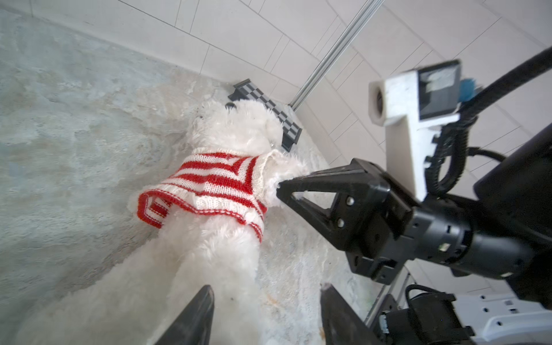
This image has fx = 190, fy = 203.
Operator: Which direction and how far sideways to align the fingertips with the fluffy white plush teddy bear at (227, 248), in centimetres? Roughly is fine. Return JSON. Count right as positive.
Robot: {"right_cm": -3}
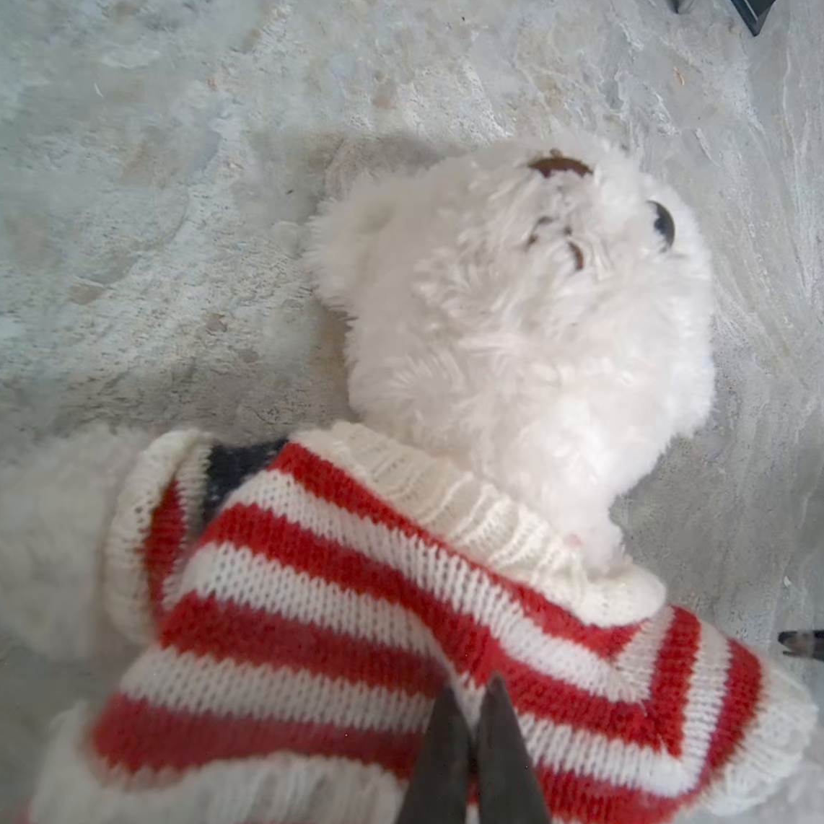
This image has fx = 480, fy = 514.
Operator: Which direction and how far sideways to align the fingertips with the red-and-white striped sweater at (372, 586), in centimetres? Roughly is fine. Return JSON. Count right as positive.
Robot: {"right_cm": -2}
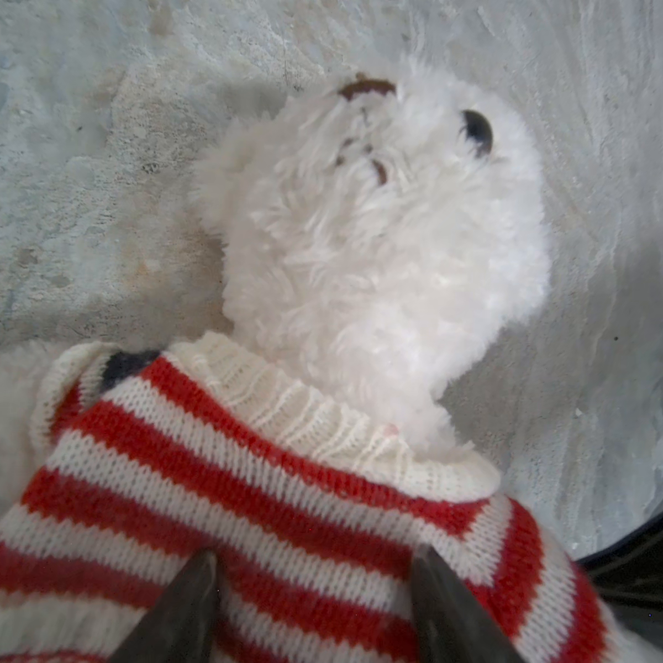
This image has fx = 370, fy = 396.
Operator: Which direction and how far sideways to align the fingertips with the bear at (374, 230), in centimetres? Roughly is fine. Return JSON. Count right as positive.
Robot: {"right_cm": 2}
